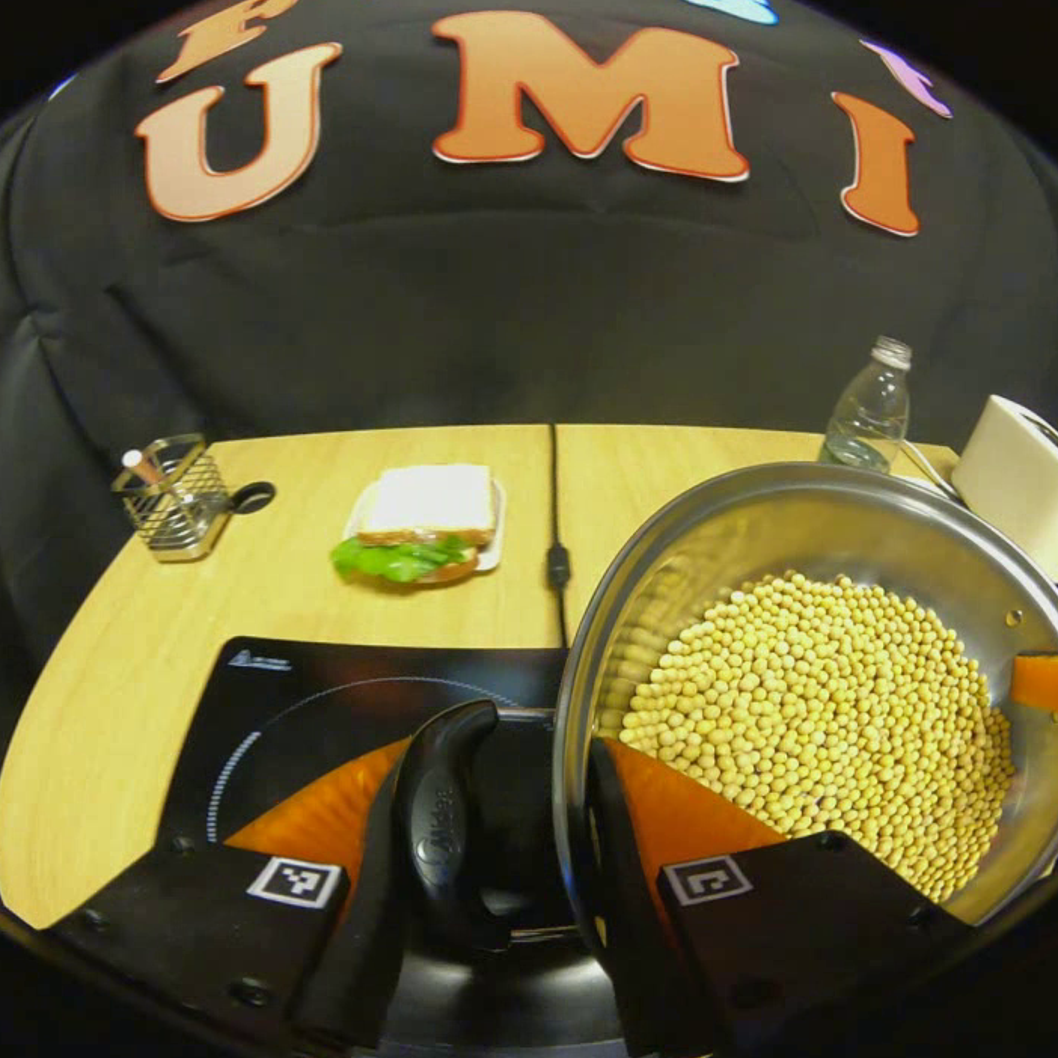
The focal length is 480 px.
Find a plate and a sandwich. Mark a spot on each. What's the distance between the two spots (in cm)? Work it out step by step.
Plate: at (492, 550), depth ≈ 39.4 cm
Sandwich: at (425, 516), depth ≈ 38.1 cm
Gap across the image ≈ 6.2 cm
Depth gap = 39.4 - 38.1 = 1.3 cm
Distance = √(gap across the image² + depth gap²) = √(6.2² + 1.3²) = 6.3 cm
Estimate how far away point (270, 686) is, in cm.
25.5
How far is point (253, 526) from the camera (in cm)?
45.3
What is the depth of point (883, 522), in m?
0.19
